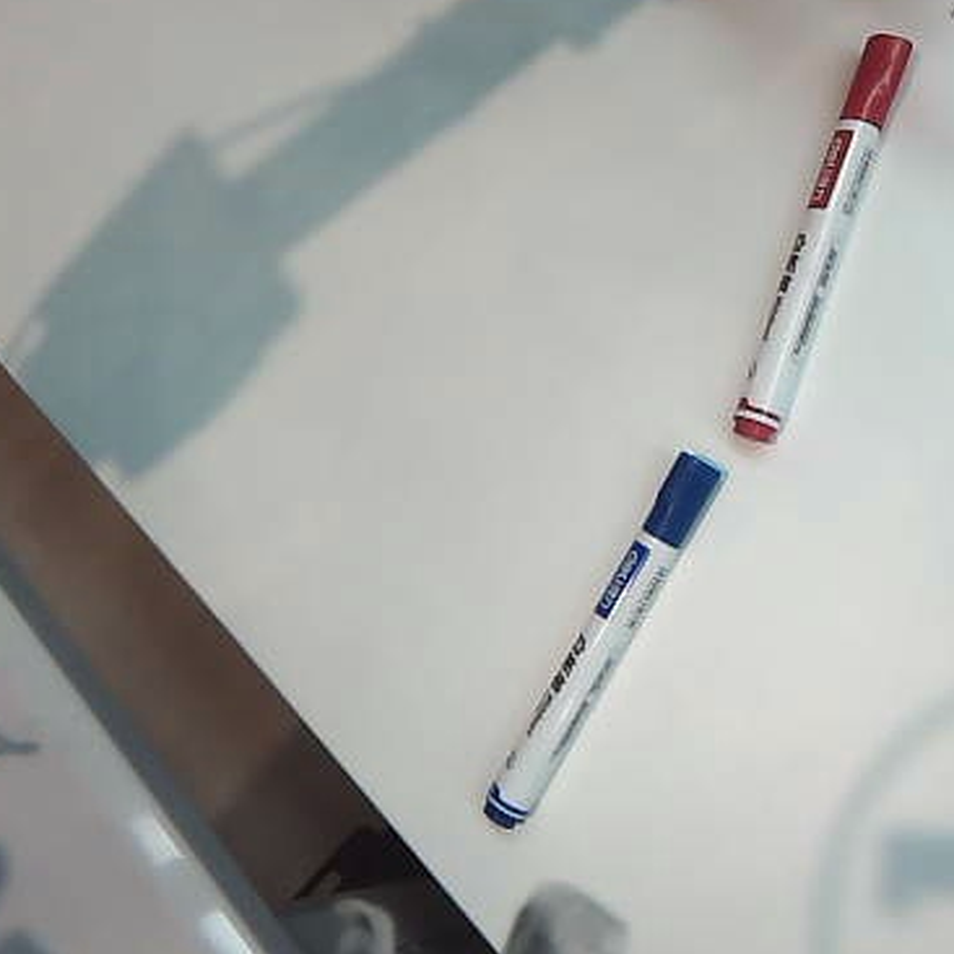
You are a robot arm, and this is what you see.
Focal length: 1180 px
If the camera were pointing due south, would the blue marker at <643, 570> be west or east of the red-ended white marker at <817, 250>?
east
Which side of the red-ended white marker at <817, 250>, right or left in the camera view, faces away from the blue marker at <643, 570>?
right
